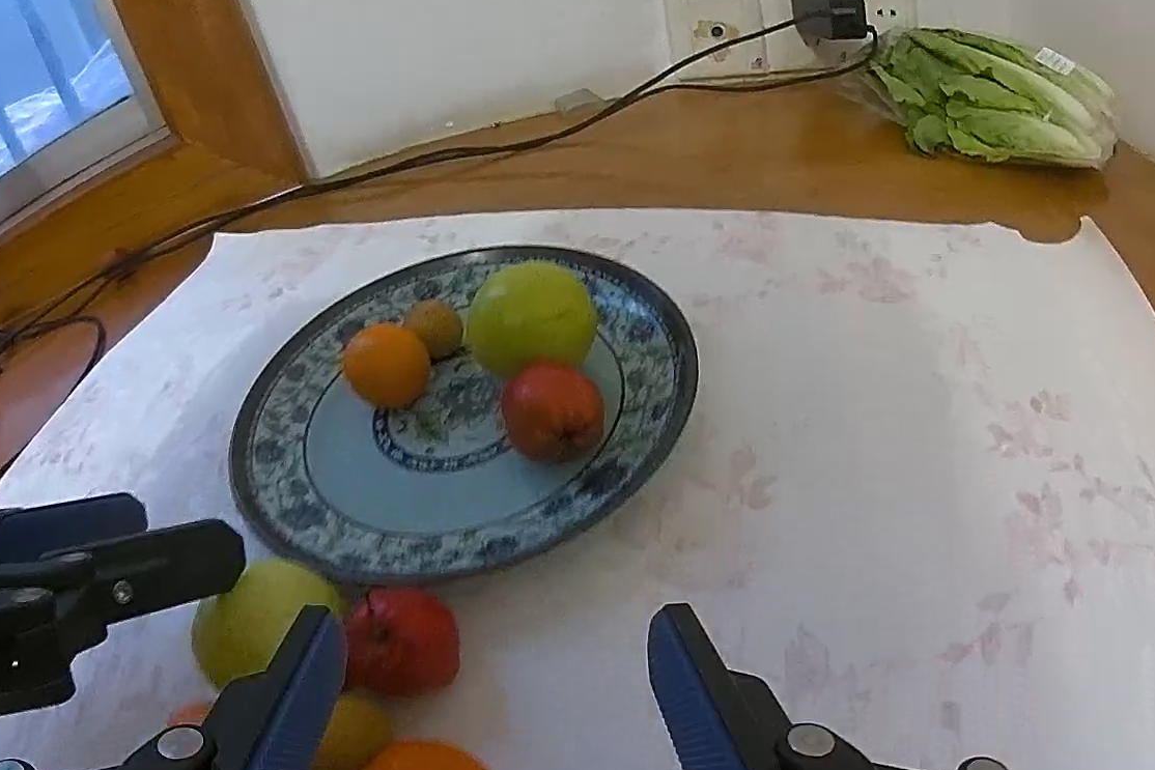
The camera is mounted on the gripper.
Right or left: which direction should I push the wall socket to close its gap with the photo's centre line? Left.
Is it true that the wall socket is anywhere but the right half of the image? No.
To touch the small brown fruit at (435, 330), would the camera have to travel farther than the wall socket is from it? No.
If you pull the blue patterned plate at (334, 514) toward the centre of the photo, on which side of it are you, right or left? Right.
